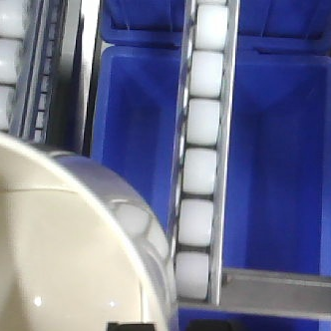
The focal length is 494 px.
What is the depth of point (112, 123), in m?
0.770
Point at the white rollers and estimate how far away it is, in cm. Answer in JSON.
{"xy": [199, 130], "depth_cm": 33.5}
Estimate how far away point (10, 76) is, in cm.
34.2
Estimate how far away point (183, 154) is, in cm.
33.4
